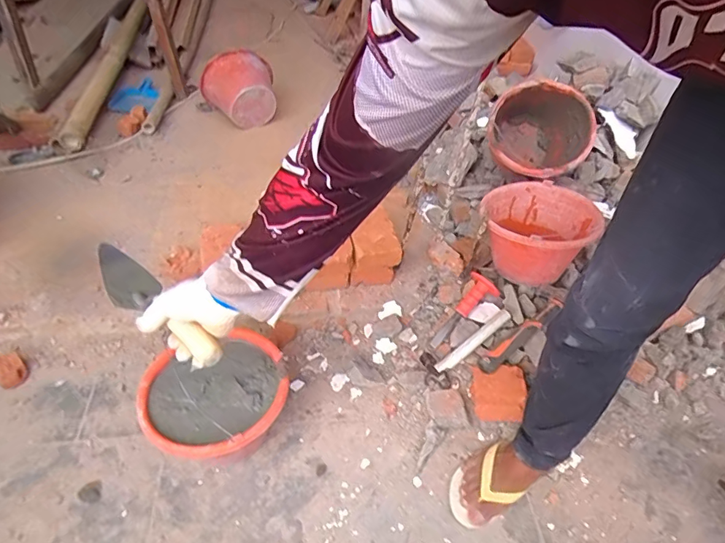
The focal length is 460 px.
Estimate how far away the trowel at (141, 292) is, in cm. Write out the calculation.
Opposite edges: (98, 255), (220, 358)
True size across the view ≈ 21.9 cm
Size in pixels = sqrt((220 - 98)^2 + (358 - 255)^2) = 160 px
Distance from the camera = focal length * true size / size in pixels = 460 * 21.9 / 160 = 63.0 cm
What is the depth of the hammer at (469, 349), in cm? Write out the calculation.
Opposite edges: (431, 375), (503, 309)
True size across the view ≈ 21.1 cm
Size in pixels = sqrt((503 - 431)^2 + (375 - 309)^2) = 98 px
Distance from the camera = focal length * true size / size in pixels = 460 * 21.1 / 98 = 99.0 cm
